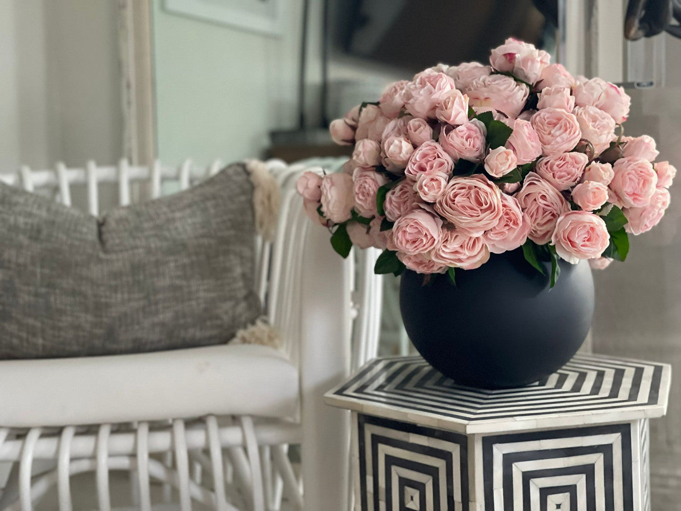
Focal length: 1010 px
the table top seen at 515,405 depth	116.7 centimeters
estimated depth of the pink rose seen at 540,206	112.8 centimeters
the green leaf seen at 554,265-the pillow tassel seen at 264,198 closer to camera	The green leaf
greater camera distance (pixel 453,190, pixel 5,97)	Pixel 5,97
viewer distance to the flower arrangement seen at 491,170	111.3 centimeters
3D distance between the pillow tassel seen at 264,198 and the pink rose seen at 540,206	63.3 centimeters
